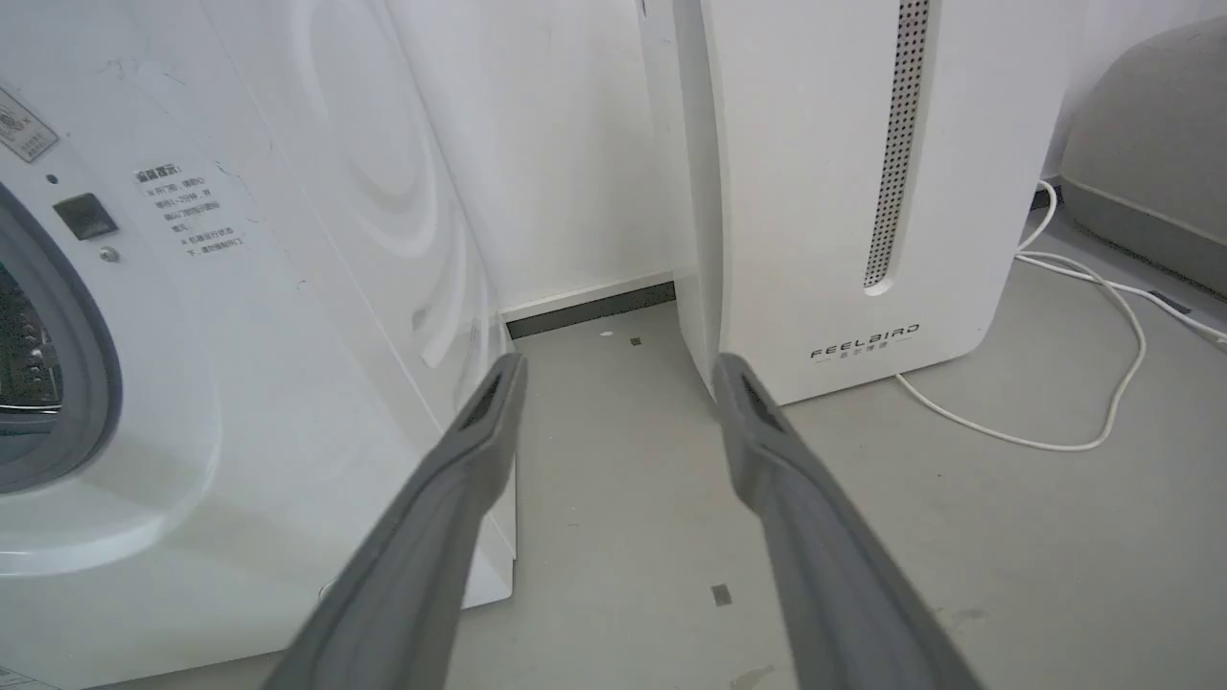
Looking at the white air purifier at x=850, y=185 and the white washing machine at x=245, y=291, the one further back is the white air purifier.
